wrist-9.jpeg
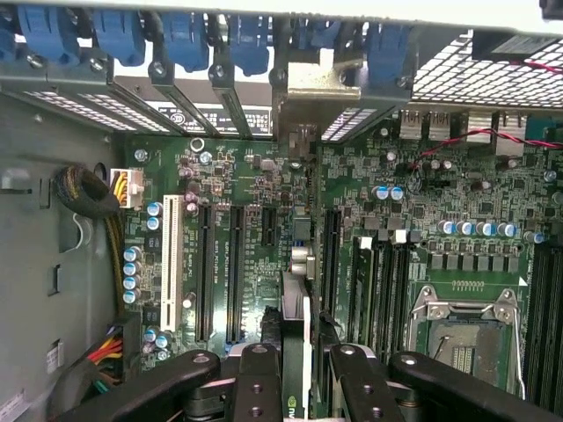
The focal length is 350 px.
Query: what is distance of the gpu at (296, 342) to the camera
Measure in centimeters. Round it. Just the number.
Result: 13
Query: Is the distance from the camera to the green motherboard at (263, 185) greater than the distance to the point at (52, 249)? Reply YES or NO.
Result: YES
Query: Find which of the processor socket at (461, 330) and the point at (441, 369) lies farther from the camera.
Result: processor socket at (461, 330)
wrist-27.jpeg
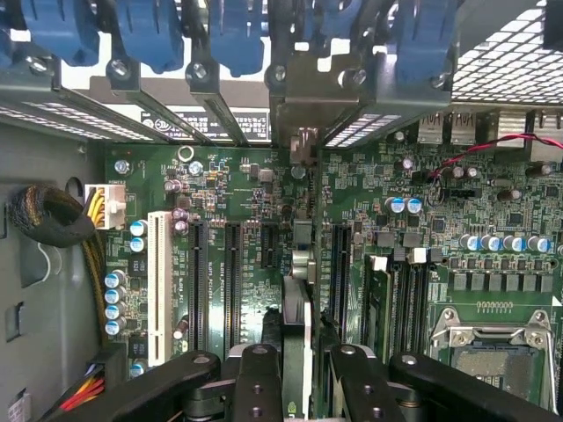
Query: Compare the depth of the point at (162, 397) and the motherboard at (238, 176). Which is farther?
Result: motherboard at (238, 176)
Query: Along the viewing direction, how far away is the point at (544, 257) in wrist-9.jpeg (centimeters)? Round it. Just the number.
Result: 23
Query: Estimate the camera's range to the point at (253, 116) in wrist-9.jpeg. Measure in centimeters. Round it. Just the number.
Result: 17
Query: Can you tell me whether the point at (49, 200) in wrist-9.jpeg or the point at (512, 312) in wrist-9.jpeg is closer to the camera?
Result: point at (49, 200) in wrist-9.jpeg
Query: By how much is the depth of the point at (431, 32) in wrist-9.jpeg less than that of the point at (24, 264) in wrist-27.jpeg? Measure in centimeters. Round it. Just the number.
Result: 4
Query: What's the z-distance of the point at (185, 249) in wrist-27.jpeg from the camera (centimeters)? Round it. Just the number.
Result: 20
